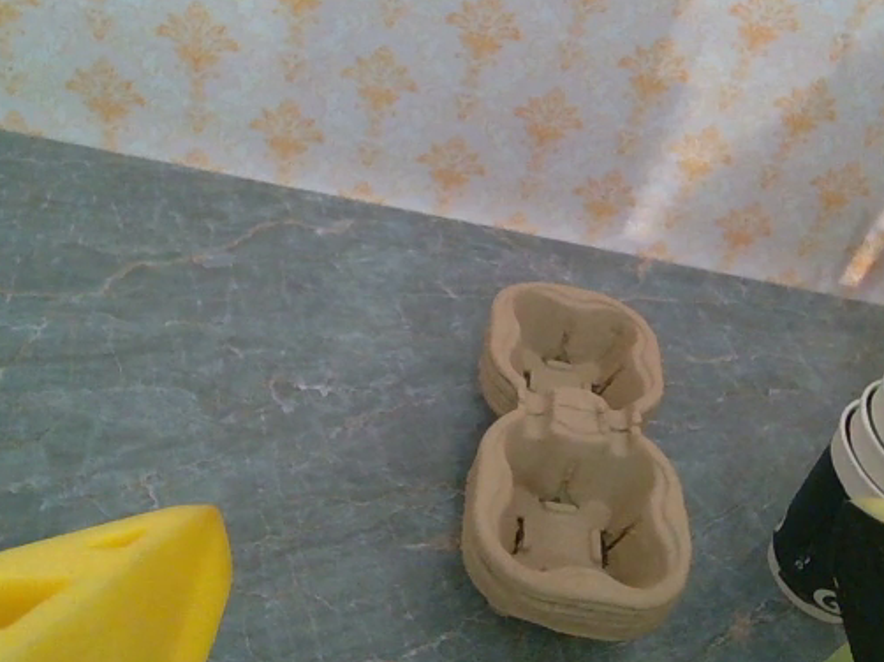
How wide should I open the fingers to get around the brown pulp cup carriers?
roughly 102mm
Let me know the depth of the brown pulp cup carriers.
Maybe 369mm.
